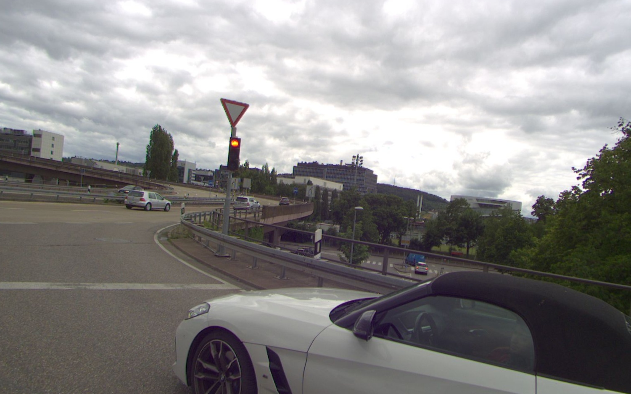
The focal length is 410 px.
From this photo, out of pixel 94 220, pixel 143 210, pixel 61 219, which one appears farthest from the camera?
pixel 143 210

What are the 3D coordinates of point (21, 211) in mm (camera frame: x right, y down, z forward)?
(-14076, 689, 20945)

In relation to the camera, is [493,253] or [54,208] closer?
[54,208]

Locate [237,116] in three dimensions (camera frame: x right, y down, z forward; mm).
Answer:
(-2201, -2199, 12267)

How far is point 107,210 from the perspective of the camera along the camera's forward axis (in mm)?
28811

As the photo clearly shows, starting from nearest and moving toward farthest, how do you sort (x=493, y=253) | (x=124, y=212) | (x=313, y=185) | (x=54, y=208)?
(x=54, y=208), (x=124, y=212), (x=493, y=253), (x=313, y=185)

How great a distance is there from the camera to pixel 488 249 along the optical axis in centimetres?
5924

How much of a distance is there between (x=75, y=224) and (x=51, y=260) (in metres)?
9.82

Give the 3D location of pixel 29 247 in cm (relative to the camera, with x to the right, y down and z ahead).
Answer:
(-657, 114, 998)

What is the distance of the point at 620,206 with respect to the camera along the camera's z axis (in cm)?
1568

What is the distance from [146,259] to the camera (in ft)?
34.4

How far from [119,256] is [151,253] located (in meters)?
1.26

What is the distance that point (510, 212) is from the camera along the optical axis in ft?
190

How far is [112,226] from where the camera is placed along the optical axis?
18584 millimetres

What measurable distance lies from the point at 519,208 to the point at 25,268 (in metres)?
53.7

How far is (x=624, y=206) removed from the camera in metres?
14.8

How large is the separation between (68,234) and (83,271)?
6770mm

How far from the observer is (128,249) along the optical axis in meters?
11.8

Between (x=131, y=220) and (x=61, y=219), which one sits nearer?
(x=61, y=219)

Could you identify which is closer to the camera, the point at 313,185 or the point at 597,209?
the point at 597,209

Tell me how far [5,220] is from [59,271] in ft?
33.1

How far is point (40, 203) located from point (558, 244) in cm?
3162

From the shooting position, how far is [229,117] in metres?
12.2
